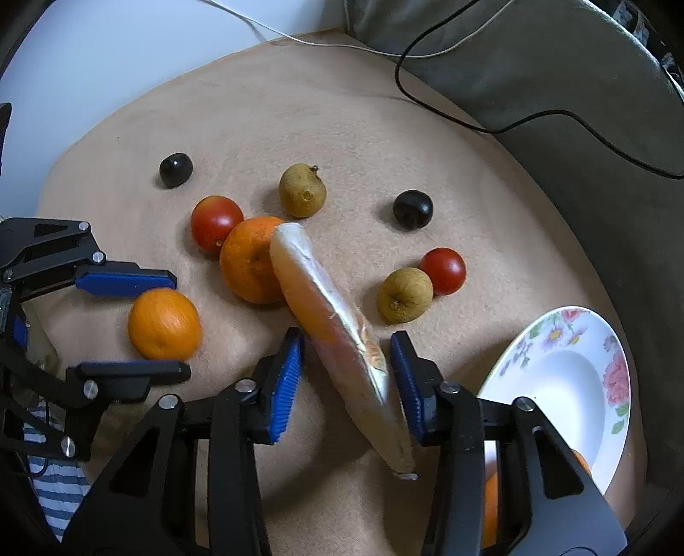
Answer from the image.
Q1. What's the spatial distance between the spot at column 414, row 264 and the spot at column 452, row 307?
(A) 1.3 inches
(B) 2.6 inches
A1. (A)

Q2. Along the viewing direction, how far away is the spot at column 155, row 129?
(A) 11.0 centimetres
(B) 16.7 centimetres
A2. (B)

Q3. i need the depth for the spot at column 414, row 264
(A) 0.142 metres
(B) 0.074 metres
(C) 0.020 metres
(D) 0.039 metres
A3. (A)

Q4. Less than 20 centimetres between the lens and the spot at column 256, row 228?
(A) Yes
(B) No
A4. (A)

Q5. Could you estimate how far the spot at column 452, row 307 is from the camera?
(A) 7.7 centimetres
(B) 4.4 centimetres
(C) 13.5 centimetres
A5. (C)

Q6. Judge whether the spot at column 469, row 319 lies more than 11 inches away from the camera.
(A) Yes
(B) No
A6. (B)

